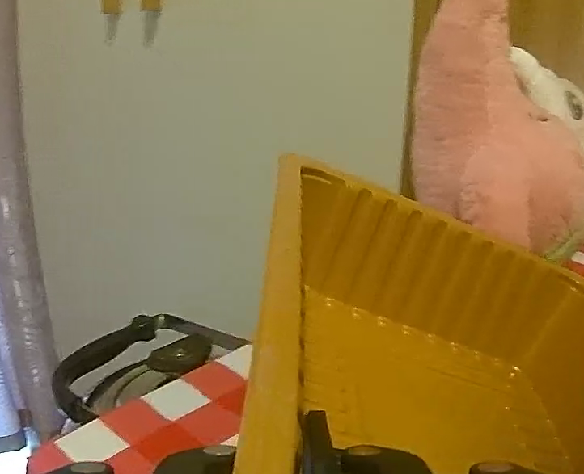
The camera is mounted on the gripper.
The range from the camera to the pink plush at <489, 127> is 39.3 centimeters.
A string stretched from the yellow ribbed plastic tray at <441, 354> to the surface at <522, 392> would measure 5.3 centimeters.
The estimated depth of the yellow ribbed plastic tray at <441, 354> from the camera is 32.1 centimeters.
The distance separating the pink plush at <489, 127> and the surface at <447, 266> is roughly 12.8 centimeters.
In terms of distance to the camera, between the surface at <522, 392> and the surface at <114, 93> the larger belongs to the surface at <114, 93>.
